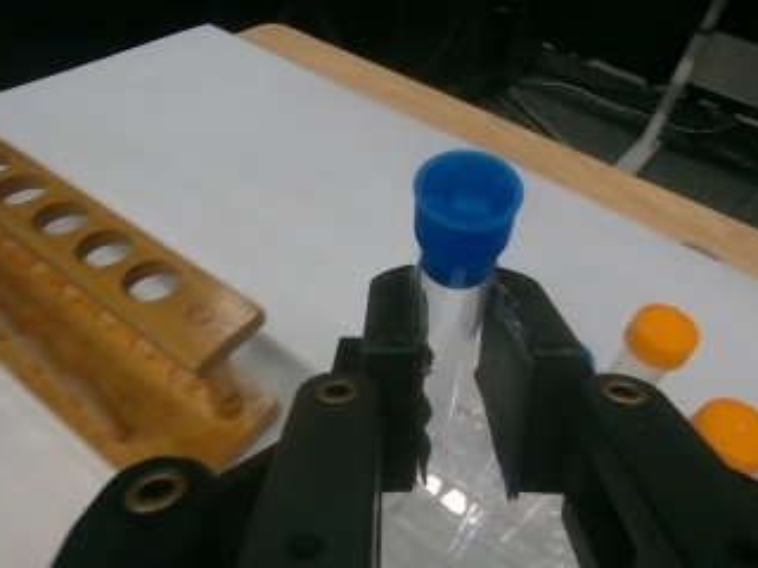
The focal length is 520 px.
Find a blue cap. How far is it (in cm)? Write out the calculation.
Pixel: (467, 185)
Opposite edges: (469, 150), (469, 287)
Apparent span = 287 - 150 = 137 px
Actual span ≈ 2.1 cm
Distance = focal length × actual span / apparent span = 520 × 2.1 / 137 = 8.0 cm
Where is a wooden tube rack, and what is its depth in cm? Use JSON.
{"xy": [39, 254], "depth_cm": 21.3}
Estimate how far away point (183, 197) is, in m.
0.37
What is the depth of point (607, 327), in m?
0.33
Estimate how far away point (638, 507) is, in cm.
5.2
